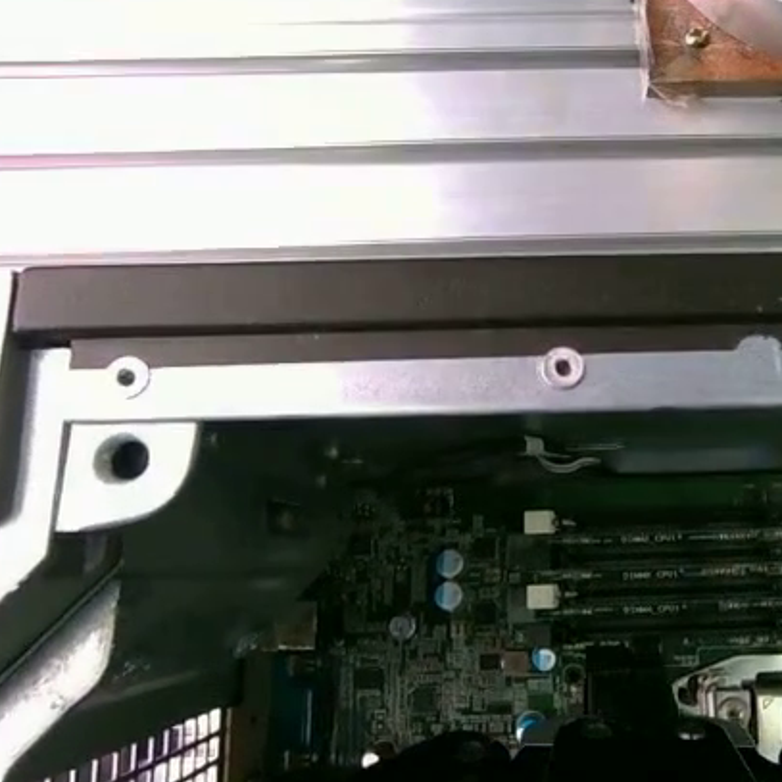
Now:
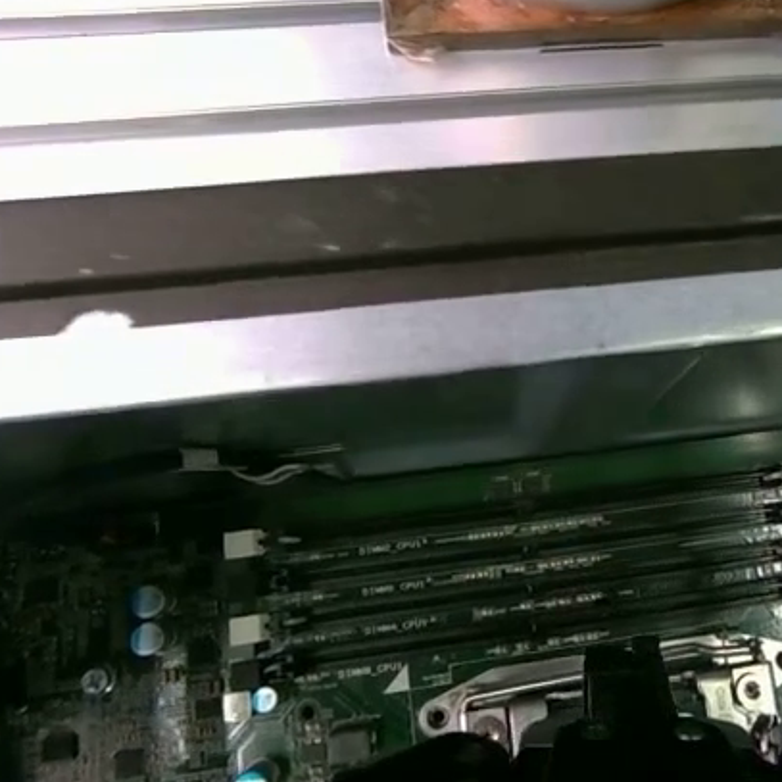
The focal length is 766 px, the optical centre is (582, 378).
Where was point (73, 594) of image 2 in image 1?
[382, 551]
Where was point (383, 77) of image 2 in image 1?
[641, 118]
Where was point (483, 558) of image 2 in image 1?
[731, 556]
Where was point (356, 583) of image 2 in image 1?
[618, 567]
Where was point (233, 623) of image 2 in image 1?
[530, 589]
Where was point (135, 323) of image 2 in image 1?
out of view
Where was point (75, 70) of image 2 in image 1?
[380, 99]
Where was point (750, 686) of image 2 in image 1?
out of view
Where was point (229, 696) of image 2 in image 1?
[508, 653]
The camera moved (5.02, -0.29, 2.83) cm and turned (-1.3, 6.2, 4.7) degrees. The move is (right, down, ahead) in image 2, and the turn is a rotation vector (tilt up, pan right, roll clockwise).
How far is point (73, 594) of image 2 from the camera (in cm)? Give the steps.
Same point in image 1: (382, 551)
Lens distortion: small
Without the rotation = (382, 551) rotated by (1.3, -6.2, -4.7) degrees = (307, 558)
Parallax in x = 307 - 73 = 234 px
Pixels from centre = 307 - 582 = -275 px
Depth = (focal length * move right - pixels from centre * move ahead) / parallax = (766 * 5.02 - (-275) * 2.83) / 234 = (3845.32 - (-778.25)) / 234 = 4623.57 / 234 = 19.8 cm
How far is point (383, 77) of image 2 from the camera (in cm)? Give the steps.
Same point in image 1: (641, 118)
Lens distortion: small
Without the rotation = (641, 118) rotated by (1.3, -6.2, -4.7) degrees = (536, 98)
Parallax in x = 536 - 383 = 153 px
Pixels from centre = 536 - 582 = -46 px
Depth = (focal length * move right - pixels from centre * move ahead) / parallax = (766 * 5.02 - (-46) * 2.83) / 153 = (3845.32 - (-130.18)) / 153 = 3975.5 / 153 = 26.0 cm
